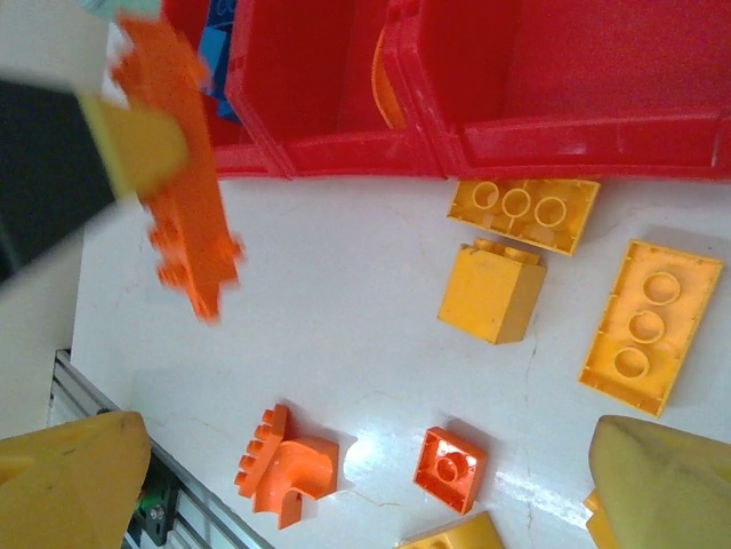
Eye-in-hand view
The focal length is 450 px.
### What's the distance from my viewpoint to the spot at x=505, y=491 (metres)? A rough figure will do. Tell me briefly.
Looking through the camera, the spot at x=505, y=491 is about 0.22 m away.

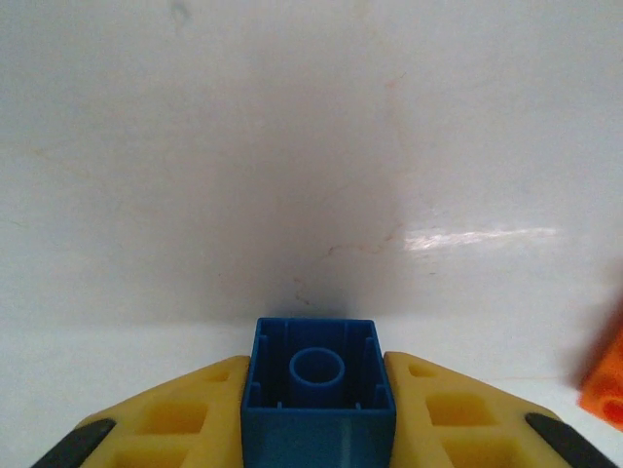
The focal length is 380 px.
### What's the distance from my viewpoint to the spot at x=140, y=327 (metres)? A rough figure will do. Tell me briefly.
Looking through the camera, the spot at x=140, y=327 is about 0.11 m away.

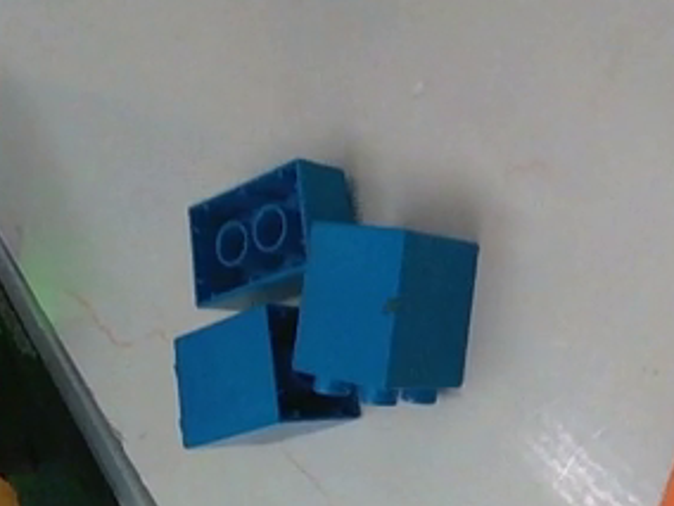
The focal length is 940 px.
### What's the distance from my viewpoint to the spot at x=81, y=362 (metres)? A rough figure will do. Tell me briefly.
Looking through the camera, the spot at x=81, y=362 is about 0.36 m away.

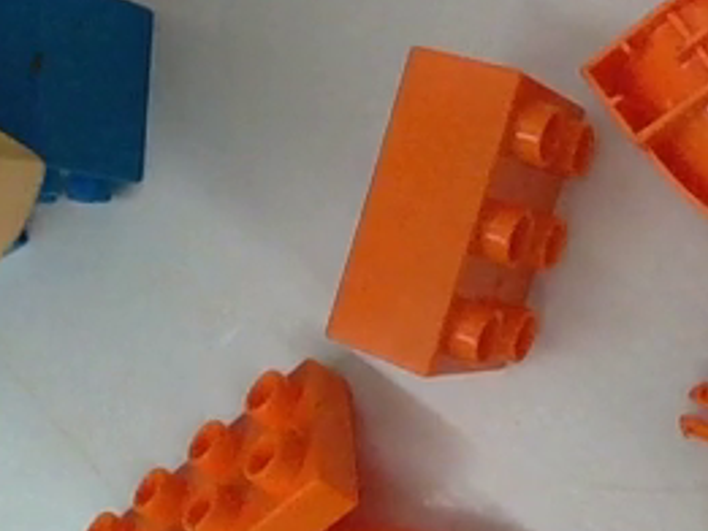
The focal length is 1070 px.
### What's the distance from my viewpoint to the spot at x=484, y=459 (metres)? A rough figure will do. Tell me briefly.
Looking through the camera, the spot at x=484, y=459 is about 0.19 m away.

